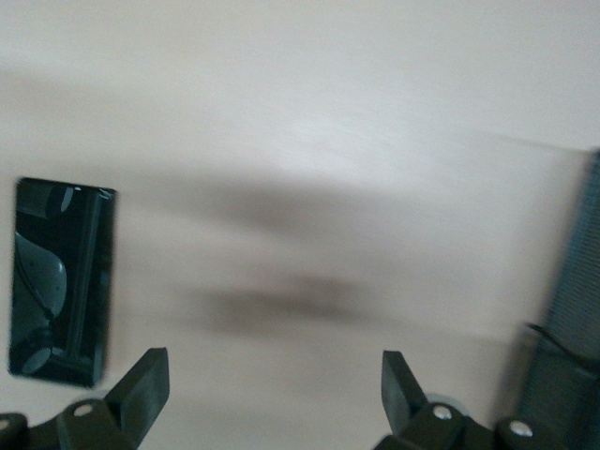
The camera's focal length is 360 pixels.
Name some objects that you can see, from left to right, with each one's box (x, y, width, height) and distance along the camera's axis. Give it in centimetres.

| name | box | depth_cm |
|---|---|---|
| black smartphone | [8, 178, 108, 209] | 26.6 |
| dark mesh fabric object | [518, 152, 82, 298] | 23.6 |

